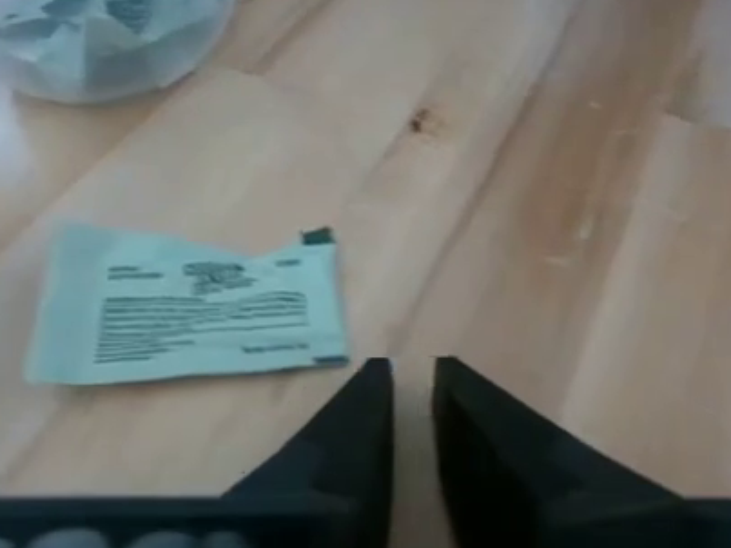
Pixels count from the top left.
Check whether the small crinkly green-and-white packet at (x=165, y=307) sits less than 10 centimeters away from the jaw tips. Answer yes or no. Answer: Yes.
